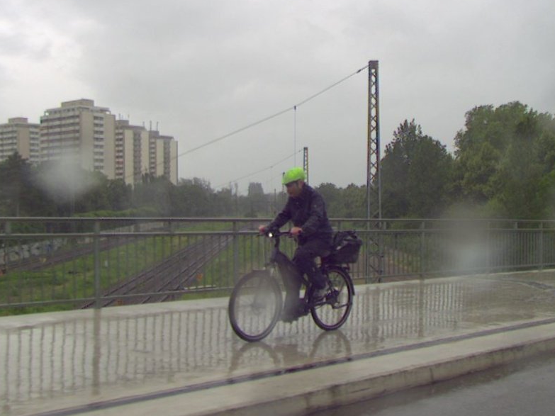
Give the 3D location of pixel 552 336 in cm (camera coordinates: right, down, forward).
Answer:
(312, 140, 812)

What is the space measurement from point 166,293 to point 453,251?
7206 mm

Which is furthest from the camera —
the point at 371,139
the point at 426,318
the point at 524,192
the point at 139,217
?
the point at 524,192

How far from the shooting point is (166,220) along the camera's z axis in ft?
33.1

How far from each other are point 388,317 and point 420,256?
5.31m

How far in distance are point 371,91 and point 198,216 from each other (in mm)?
19976

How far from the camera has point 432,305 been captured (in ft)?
33.2

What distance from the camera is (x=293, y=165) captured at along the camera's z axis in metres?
7.80

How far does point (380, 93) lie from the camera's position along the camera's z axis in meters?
29.2

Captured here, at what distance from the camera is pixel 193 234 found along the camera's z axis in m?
10.4

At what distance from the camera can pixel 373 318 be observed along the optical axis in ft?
29.2

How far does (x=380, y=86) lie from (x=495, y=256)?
47.4 ft

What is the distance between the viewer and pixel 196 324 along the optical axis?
809 cm

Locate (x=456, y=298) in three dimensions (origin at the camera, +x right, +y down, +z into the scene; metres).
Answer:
(2.80, 1.37, 11.17)

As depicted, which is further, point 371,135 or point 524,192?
point 524,192

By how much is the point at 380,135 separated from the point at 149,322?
72.6 feet

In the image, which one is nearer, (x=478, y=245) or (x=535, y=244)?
(x=478, y=245)

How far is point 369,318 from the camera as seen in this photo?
8.89 meters

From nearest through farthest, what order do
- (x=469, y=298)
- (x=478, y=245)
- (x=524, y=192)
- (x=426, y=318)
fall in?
(x=426, y=318) → (x=469, y=298) → (x=478, y=245) → (x=524, y=192)

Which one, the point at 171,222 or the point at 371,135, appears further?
the point at 371,135

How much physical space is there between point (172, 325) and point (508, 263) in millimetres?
10503

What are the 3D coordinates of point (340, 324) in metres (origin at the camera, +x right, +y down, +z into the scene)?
(0.72, 1.29, 8.12)

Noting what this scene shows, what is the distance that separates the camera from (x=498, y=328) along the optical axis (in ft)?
27.0
